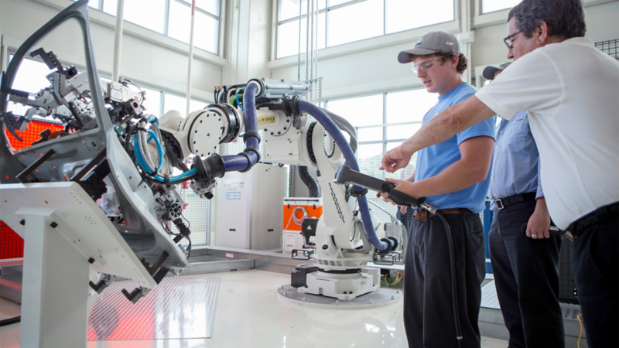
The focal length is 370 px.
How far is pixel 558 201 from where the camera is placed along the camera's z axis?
1.22 m

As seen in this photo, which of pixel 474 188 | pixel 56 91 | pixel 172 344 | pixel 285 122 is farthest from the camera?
pixel 285 122

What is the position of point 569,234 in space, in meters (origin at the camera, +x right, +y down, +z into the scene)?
(0.86, 0.20, 1.22)

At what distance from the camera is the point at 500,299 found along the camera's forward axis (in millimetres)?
2160

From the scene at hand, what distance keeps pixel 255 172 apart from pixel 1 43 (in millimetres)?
4860

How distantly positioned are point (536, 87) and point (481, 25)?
24.7ft

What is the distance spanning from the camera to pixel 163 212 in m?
2.29

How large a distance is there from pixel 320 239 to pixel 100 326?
2.32 m

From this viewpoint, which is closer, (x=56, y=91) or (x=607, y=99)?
(x=607, y=99)

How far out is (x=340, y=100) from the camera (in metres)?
9.24

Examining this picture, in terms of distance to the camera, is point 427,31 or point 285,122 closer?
point 285,122

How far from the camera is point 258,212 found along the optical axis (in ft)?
26.2

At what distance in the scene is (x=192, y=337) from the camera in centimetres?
305

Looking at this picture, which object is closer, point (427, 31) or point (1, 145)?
point (1, 145)

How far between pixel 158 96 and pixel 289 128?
6.07 metres

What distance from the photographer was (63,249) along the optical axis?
177 centimetres

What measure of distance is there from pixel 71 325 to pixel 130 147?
3.10ft

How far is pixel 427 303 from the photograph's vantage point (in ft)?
5.28

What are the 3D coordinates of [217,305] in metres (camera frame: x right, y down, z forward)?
(-1.04, 1.48, 4.16)

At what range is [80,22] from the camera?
1.78 meters

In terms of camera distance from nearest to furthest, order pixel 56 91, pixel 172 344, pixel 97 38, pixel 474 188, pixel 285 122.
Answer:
1. pixel 474 188
2. pixel 56 91
3. pixel 172 344
4. pixel 285 122
5. pixel 97 38

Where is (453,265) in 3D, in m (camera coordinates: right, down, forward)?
(0.60, 0.38, 1.54)

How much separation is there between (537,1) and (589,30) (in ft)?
22.4
